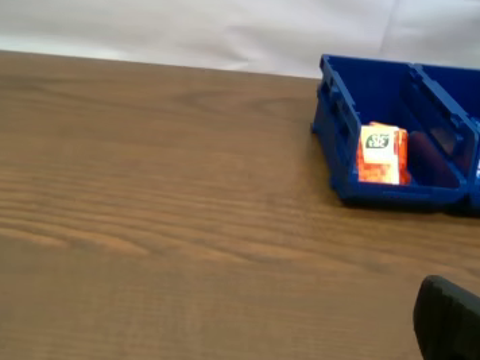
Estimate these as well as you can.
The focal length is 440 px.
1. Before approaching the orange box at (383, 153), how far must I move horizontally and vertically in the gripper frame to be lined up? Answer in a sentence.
The gripper should go 0.145 m to the right and 0.104 m down.
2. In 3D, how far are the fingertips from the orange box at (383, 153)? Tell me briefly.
Approximately 0.325 m.
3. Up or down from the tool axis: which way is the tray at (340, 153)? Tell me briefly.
It's down.
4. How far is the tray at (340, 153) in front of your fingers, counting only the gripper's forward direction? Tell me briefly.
Estimated 0.277 m.
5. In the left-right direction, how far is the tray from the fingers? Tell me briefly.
Approximately 0.110 m to the right.
